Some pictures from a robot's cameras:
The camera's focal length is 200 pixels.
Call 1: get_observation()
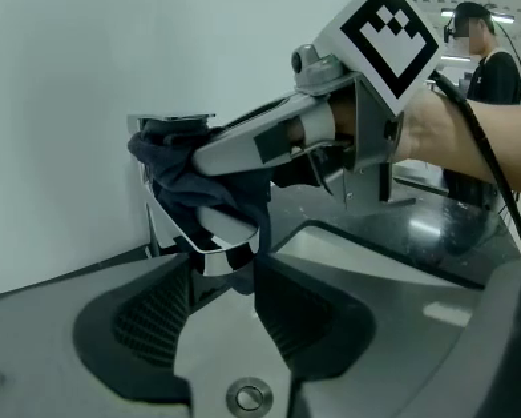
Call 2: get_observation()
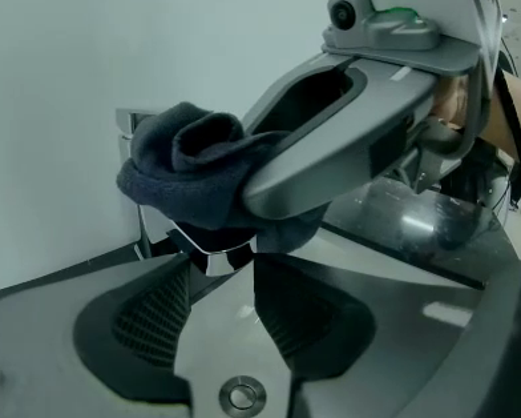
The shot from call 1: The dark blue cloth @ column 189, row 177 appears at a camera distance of 13.4 centimetres.
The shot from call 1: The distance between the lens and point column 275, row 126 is 11.3 centimetres.
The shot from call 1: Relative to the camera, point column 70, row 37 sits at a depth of 8.5 centimetres.
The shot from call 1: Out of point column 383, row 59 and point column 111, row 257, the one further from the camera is point column 111, row 257.
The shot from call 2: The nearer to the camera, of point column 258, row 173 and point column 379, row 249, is point column 258, row 173.
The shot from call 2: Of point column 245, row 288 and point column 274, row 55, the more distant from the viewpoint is point column 274, row 55.
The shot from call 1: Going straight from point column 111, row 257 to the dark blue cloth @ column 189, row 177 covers 16.6 centimetres.
